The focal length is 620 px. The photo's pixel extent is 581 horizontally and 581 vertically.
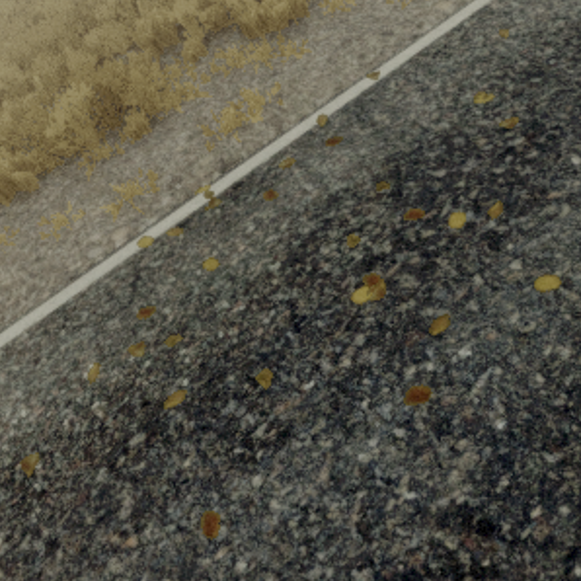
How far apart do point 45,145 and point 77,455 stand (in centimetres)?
358

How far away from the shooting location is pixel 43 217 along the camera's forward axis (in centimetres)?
598

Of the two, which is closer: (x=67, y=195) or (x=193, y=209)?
(x=193, y=209)

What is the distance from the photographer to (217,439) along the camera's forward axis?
3.83 meters

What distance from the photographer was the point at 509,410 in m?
3.35

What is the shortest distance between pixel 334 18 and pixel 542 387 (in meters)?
4.91

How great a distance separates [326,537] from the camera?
330 cm

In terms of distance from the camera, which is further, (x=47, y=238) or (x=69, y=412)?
(x=47, y=238)

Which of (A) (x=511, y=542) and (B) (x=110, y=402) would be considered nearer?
(A) (x=511, y=542)

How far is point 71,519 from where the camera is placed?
385 cm

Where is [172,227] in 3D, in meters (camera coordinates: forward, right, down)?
(5.21, -0.99, -0.56)

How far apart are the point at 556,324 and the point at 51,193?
498cm

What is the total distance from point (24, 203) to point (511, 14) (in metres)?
5.12

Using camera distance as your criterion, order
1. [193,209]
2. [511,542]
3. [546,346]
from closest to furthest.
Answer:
1. [511,542]
2. [546,346]
3. [193,209]

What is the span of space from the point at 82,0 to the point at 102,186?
4.24 meters

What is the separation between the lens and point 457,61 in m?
5.26

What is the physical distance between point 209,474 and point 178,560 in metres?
0.45

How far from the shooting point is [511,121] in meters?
4.55

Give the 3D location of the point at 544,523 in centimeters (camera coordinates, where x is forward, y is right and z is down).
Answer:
(301, 118, 105)

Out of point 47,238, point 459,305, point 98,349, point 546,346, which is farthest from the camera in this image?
point 47,238

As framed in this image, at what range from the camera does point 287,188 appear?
16.4 feet

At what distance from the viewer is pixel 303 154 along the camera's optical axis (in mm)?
5197

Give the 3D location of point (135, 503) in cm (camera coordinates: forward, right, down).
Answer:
(376, -89, 120)
